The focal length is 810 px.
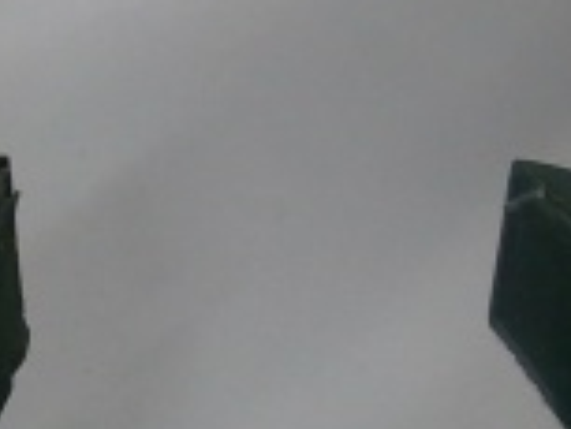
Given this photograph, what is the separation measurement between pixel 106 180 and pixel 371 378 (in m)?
0.079

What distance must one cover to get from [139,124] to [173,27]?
0.036 metres

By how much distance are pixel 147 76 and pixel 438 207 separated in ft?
0.289

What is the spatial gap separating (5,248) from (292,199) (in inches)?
4.84

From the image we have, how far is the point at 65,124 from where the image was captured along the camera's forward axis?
195mm

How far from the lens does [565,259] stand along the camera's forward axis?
97mm

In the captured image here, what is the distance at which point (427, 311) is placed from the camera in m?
0.212

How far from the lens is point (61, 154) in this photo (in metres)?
0.190

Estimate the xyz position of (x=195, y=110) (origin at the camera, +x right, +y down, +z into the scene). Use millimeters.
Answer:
(-24, -28, 213)

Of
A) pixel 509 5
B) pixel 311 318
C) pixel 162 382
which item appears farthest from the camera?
pixel 509 5

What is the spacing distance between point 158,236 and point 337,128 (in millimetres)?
66

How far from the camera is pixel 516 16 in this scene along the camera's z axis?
0.288m

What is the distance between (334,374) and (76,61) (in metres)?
0.102

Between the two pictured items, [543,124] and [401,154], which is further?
[543,124]

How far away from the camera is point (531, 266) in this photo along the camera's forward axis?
105 mm

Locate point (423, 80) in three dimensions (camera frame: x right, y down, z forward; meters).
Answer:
(0.042, -0.041, 0.254)

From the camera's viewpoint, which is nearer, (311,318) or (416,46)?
(311,318)

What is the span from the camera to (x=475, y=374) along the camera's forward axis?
0.686 feet

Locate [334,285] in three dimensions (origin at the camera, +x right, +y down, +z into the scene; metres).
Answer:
(0.012, 0.018, 0.204)

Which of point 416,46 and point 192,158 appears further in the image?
point 416,46

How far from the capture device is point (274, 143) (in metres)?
0.218

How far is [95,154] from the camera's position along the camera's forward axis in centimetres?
19.4

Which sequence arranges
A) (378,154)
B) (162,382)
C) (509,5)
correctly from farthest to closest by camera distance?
(509,5) → (378,154) → (162,382)
